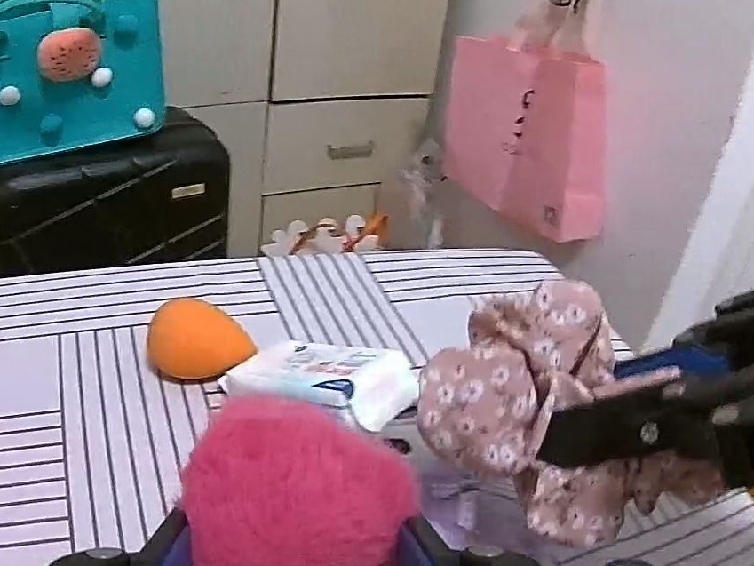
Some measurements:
Numbering them 1 and 2 from the left in this photo, which gets number 1, the white tissue pack or the orange egg-shaped sponge? Answer: the orange egg-shaped sponge
Would a small pan to the right move the orange egg-shaped sponge closer to the edge of the picture? Answer: yes
Stretching a string straight from the camera to each, which of the white tissue pack or the fluffy pink heart needs more string? Answer: the white tissue pack
